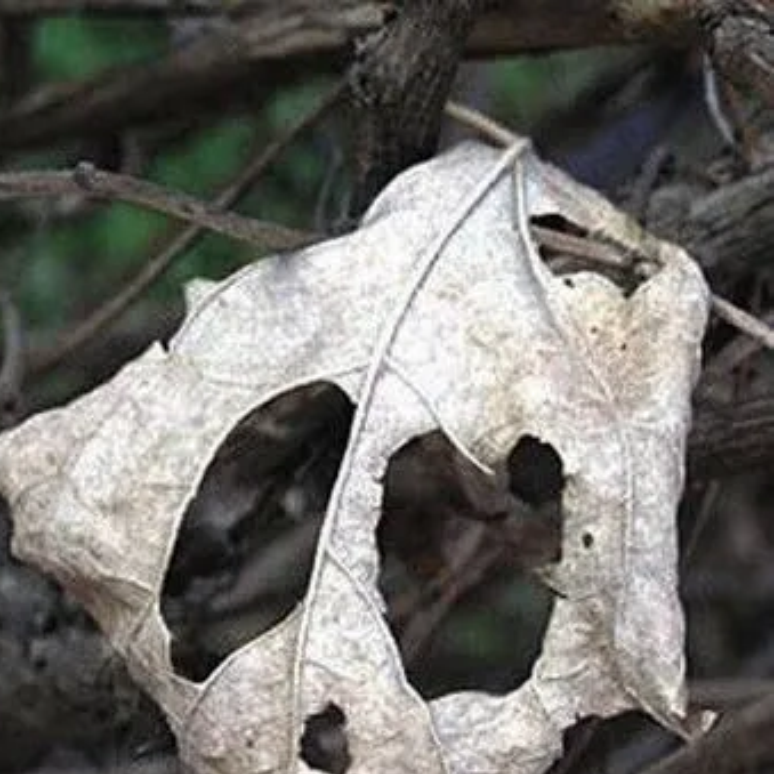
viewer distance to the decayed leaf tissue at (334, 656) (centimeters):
45
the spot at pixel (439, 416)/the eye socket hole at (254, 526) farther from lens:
eye socket hole at (254, 526)
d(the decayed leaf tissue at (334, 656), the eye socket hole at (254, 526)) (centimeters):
8
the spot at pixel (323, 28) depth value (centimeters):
55
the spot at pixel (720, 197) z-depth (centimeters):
51
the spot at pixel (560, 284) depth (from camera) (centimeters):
46
